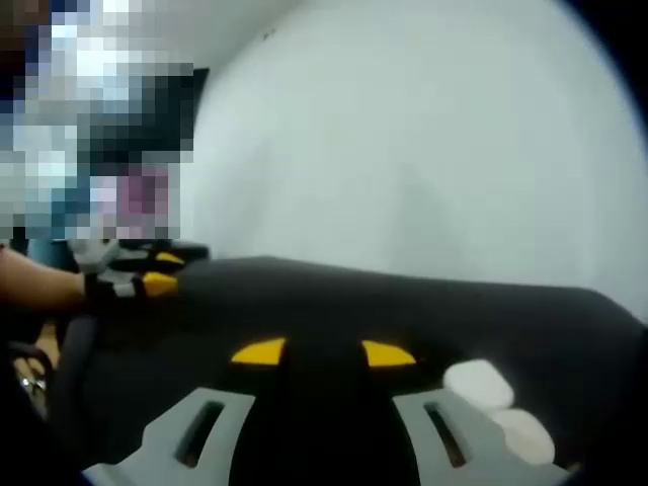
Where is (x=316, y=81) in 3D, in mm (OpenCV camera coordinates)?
(-35, -671, 692)

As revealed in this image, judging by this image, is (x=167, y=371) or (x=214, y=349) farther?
(x=214, y=349)

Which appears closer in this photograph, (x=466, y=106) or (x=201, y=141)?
(x=466, y=106)

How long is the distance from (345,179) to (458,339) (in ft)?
1.906

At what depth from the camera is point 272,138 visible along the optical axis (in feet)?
2.843

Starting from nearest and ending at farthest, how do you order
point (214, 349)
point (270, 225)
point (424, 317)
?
1. point (214, 349)
2. point (424, 317)
3. point (270, 225)

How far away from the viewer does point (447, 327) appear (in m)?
0.220

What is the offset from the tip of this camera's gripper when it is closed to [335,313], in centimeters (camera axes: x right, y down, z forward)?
(0.4, 4.1, 16.4)

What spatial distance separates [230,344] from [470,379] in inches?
8.42

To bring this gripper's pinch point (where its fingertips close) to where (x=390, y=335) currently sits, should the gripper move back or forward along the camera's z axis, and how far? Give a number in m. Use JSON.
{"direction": "forward", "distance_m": 0.089}

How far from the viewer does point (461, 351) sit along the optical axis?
16.1 cm

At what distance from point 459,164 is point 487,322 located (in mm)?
409

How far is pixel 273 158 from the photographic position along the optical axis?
2.859ft

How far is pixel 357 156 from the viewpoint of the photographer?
2.068ft

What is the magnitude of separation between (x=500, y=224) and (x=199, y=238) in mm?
1758

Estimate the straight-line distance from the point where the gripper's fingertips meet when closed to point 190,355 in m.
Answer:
0.148

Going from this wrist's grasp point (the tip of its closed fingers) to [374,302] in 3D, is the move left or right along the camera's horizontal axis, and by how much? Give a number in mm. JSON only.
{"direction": "right", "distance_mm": 69}

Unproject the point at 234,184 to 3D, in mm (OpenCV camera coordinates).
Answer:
(-503, -336, 1086)

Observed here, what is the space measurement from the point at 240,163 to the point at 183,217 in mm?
1104

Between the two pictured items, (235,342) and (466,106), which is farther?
(466,106)

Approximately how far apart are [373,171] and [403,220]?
17.3cm

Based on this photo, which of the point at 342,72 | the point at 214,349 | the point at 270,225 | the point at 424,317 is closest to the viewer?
the point at 214,349

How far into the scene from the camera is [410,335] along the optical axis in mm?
212

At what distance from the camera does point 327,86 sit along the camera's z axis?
0.665 meters

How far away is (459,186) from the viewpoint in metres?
0.454

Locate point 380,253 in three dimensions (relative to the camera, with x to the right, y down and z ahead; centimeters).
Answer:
(16.3, 2.5, 62.0)

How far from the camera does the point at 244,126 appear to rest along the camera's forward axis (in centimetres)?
100.7
